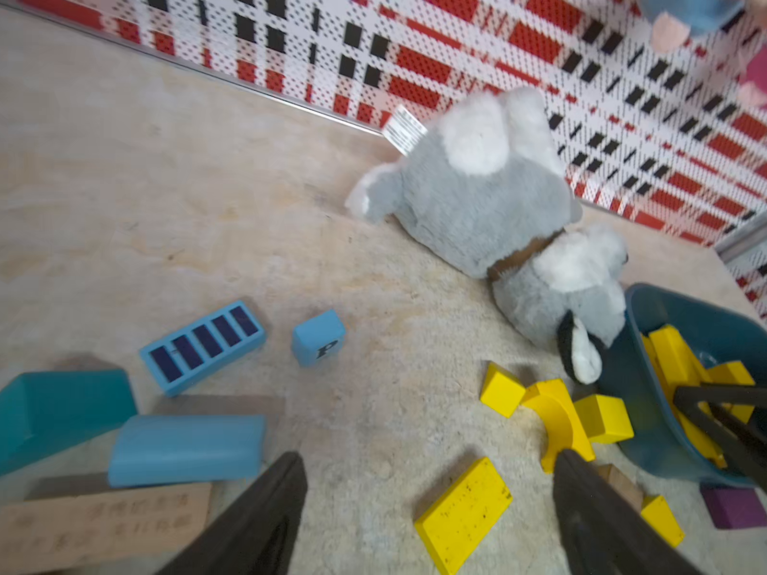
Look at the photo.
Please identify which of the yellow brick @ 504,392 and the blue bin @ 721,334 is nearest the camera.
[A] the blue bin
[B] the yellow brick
[B] the yellow brick
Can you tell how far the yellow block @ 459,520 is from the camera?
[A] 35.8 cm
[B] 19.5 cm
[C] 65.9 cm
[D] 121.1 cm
[B] 19.5 cm
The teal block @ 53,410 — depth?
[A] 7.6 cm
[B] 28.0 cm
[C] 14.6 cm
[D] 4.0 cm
[C] 14.6 cm
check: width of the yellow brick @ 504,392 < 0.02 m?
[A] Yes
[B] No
[B] No
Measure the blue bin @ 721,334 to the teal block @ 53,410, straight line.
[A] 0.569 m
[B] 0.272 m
[A] 0.569 m
